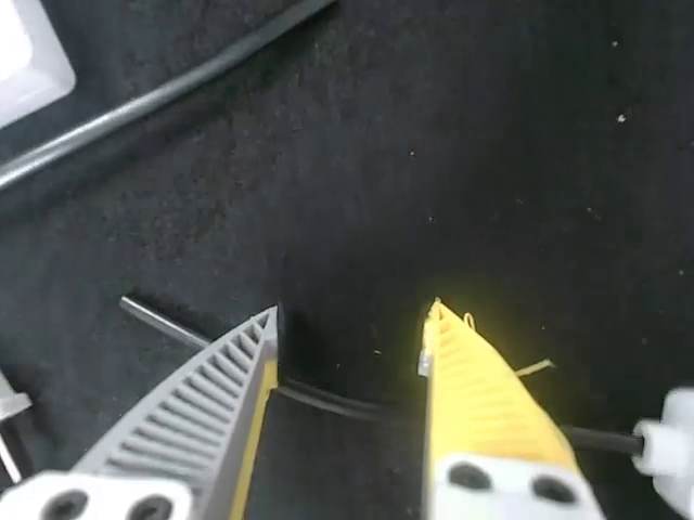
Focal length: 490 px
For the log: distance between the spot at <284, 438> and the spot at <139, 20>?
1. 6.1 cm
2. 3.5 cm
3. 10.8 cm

3

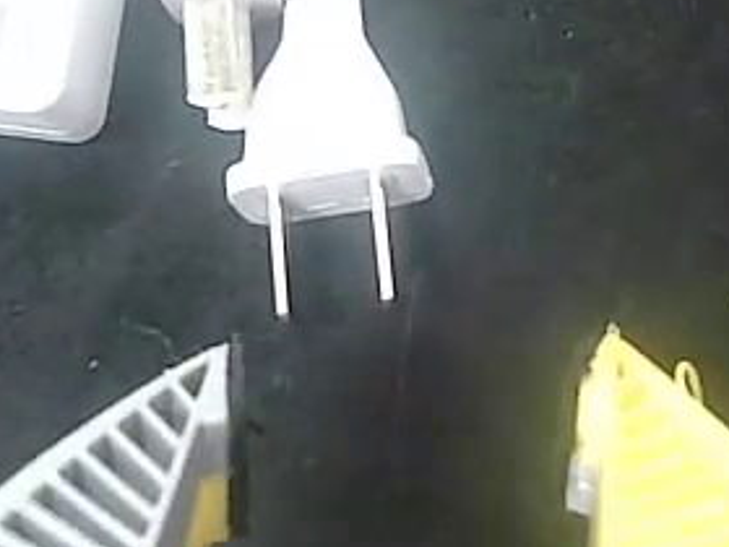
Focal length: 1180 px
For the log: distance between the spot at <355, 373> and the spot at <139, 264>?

3.1 cm

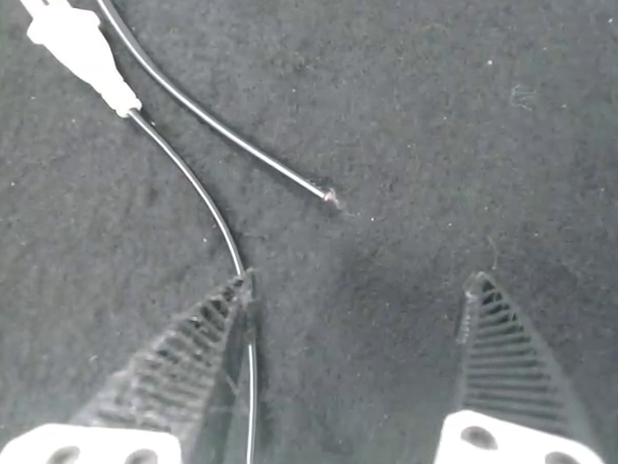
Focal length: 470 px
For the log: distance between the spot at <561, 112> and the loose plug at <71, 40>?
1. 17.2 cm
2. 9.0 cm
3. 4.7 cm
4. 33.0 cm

1

